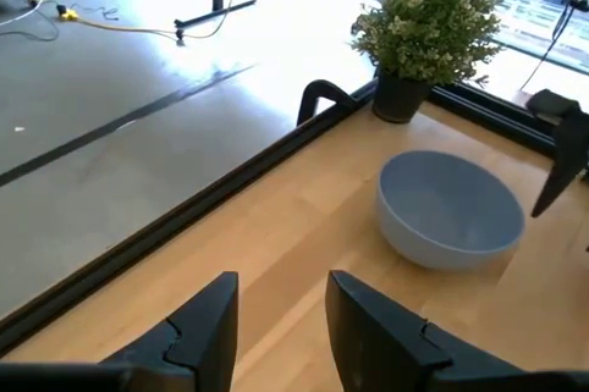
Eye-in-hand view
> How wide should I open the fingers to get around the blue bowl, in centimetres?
15.1 cm
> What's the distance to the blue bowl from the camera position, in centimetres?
46.7 cm
